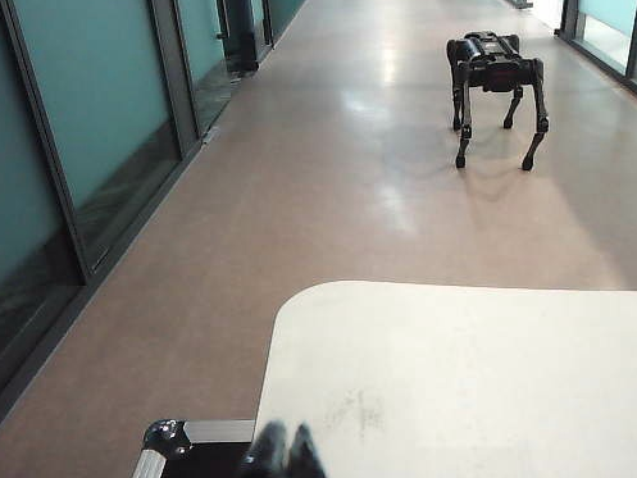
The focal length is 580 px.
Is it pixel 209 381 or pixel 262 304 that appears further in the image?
pixel 262 304

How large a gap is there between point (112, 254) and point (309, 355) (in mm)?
1776

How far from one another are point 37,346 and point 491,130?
2102 mm

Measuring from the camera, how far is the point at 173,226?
2173 millimetres

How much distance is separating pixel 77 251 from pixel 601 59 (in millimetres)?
2980

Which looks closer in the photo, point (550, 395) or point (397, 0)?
point (550, 395)

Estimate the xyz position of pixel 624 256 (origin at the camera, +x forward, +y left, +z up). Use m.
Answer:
(1.741, -0.931, -0.055)

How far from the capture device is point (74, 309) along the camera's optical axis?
5.692 ft

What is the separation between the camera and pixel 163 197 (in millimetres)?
2398

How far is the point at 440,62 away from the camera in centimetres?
380.2

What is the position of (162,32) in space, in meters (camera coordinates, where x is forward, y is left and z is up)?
(2.576, 0.689, 0.912)

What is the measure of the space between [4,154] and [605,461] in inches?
63.12

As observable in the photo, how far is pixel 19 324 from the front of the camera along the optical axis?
1575mm

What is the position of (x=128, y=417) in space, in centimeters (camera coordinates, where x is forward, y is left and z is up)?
(138.9, 43.7, -41.0)

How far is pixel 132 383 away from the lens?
1.482 m

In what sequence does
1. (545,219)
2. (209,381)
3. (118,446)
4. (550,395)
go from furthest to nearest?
(545,219), (209,381), (118,446), (550,395)

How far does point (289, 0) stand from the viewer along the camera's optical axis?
15.690ft

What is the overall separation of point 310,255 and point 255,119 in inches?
55.01

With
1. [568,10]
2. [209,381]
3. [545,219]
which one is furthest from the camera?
[568,10]

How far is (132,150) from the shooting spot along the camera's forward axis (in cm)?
228.5

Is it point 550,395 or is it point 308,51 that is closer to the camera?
point 550,395

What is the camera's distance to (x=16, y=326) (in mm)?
1564

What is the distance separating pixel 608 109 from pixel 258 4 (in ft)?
8.119
